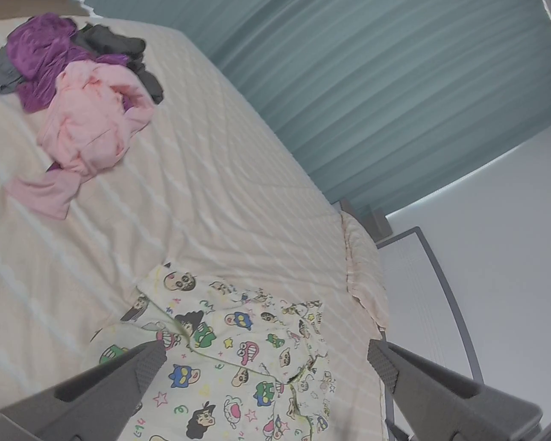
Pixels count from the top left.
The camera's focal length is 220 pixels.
Along the camera's viewing axis, the surface at (251,386) is 0.35 metres out.
Along the camera's viewing axis, the surface at (309,285) is 0.71 metres out.
Along the camera's viewing axis, the surface at (419,188) is 1.64 metres out.
Along the camera's viewing axis, the surface at (277,76) is 1.32 metres out.
Along the camera's viewing axis, the surface at (78,347) is 0.18 metres out.
Along the camera's viewing axis, the surface at (345,112) is 1.41 metres out.
In camera coordinates, the surface at (355,163) has a depth of 1.61 metres.
